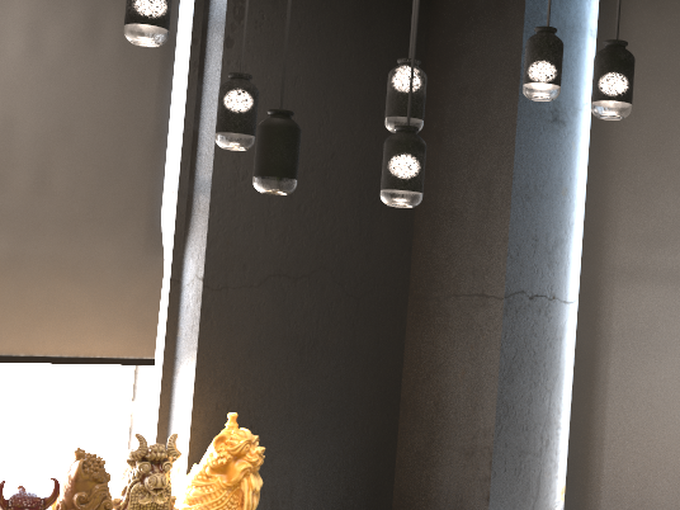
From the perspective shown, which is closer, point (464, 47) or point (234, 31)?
point (234, 31)

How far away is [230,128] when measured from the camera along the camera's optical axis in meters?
3.41

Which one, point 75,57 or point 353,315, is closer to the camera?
point 75,57

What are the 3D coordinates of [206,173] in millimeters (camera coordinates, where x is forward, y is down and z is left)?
(4880, -354, 574)

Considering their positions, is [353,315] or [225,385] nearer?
[225,385]

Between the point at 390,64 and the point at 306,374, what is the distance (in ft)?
5.00

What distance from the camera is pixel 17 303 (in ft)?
15.1

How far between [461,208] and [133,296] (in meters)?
1.52

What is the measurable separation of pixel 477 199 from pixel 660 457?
138 cm

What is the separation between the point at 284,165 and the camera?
3067 millimetres

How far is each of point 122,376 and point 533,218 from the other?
6.53 ft

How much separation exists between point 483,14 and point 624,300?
146 centimetres

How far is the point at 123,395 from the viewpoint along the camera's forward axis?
5176mm

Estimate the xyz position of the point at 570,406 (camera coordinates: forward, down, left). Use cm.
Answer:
(513, 70, -106)

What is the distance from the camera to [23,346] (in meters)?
4.63

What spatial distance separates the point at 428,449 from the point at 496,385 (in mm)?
560

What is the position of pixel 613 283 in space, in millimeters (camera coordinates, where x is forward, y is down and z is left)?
(4921, 127, -1214)

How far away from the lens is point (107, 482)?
4.16 metres

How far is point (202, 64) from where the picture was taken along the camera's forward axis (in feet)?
16.4

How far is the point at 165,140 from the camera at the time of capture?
4987 mm

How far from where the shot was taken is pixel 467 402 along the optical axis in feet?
16.5
